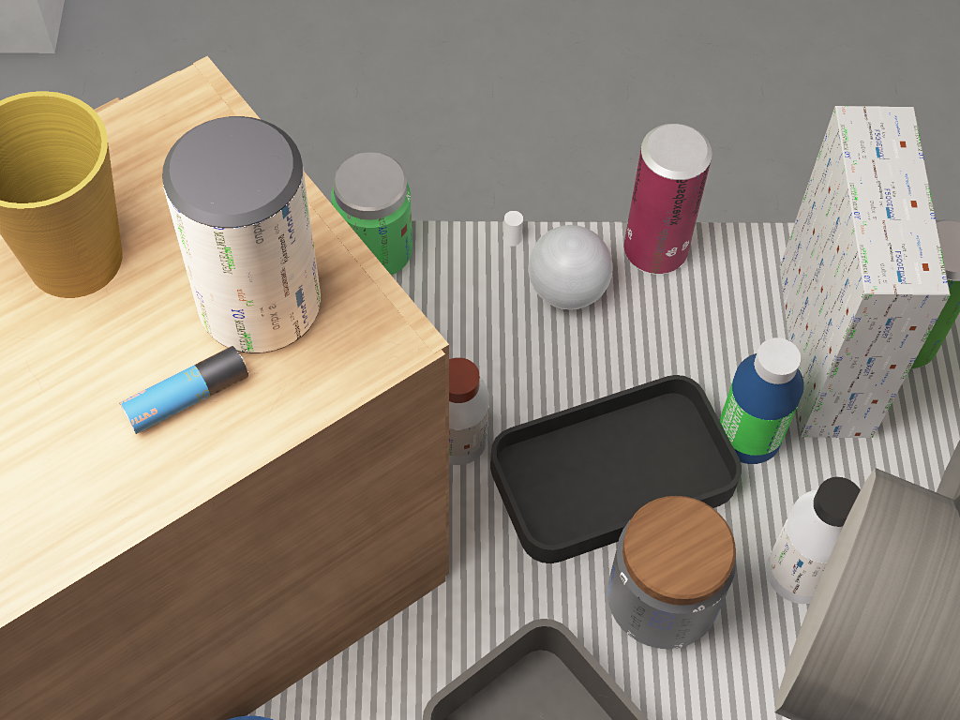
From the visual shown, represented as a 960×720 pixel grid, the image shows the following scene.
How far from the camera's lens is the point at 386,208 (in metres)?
1.109

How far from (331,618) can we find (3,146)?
38.2 centimetres

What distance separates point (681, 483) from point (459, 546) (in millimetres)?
173

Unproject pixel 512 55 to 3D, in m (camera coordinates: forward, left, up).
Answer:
(2.180, -0.048, 0.453)

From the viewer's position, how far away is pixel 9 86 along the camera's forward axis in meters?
2.132

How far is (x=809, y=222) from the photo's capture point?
109.9cm

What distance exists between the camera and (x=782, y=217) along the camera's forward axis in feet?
6.687

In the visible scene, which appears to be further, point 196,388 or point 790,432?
point 790,432

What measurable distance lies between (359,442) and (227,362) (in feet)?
0.290

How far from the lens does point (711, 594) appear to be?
96.1 centimetres

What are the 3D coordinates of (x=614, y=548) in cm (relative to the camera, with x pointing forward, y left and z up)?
(107.1, -9.9, -13.8)

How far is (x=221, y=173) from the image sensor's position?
68.6 cm

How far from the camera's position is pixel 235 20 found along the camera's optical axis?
2.206 meters

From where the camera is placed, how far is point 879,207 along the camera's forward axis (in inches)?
38.67

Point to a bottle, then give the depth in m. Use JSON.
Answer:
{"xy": [809, 539], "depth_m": 0.975}

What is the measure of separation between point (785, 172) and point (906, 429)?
3.311ft

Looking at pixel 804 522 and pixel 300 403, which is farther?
pixel 804 522

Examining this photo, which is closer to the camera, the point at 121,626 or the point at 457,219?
the point at 121,626

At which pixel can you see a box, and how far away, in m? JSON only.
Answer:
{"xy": [862, 271], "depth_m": 0.956}
